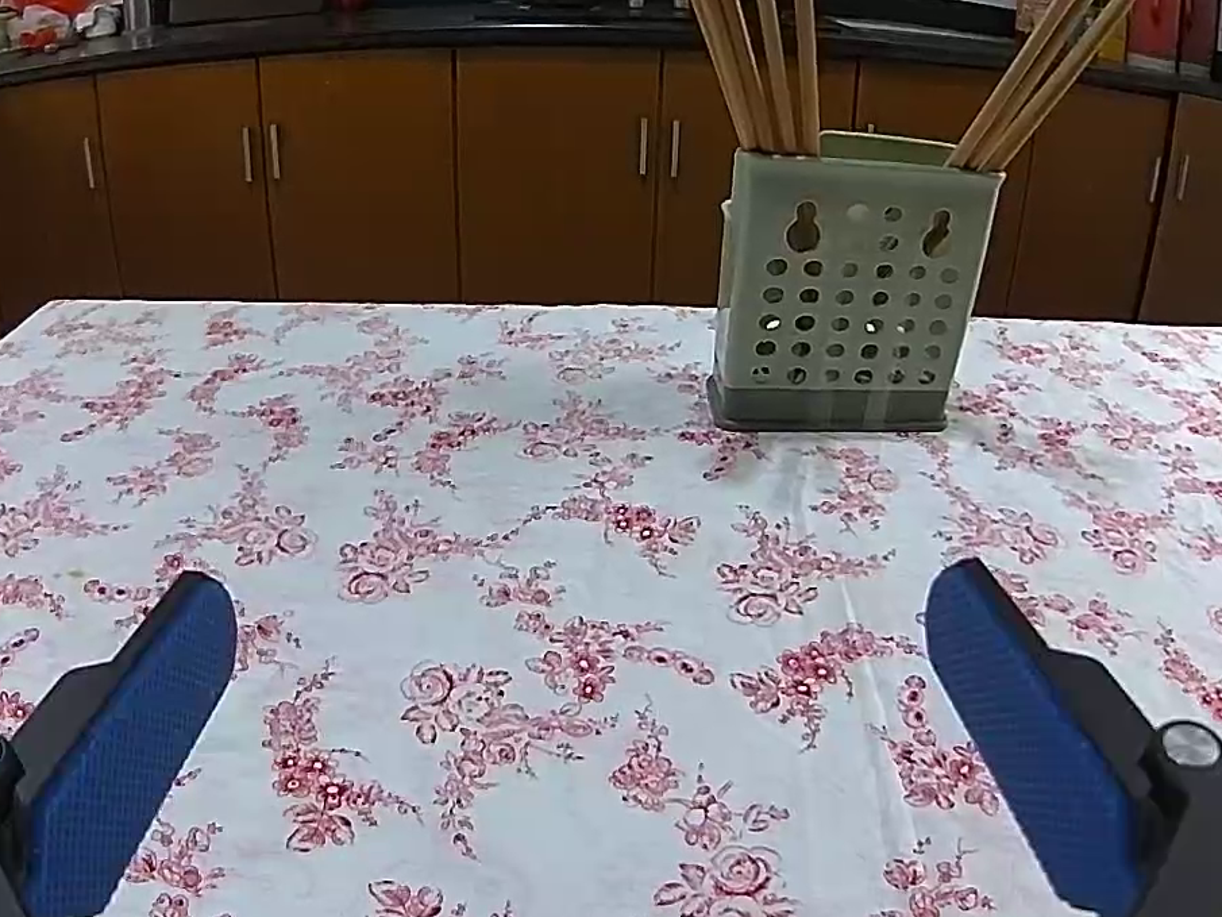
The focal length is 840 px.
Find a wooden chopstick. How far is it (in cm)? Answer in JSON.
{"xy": [783, 118], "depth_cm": 34.9}
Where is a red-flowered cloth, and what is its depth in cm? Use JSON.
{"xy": [588, 825], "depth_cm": 21.1}
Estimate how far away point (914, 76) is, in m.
1.489
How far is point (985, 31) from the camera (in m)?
1.968
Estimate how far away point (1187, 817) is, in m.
0.052
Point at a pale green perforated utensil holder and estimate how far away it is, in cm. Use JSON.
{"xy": [851, 258], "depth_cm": 38.3}
